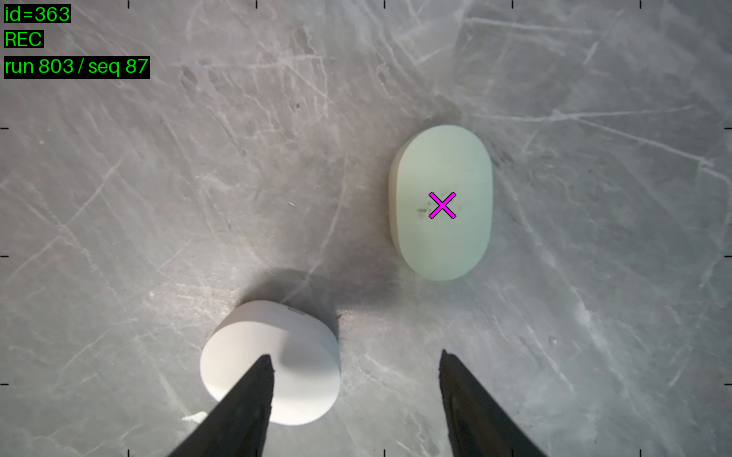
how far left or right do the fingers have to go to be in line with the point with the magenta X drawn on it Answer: Right 3.3 cm
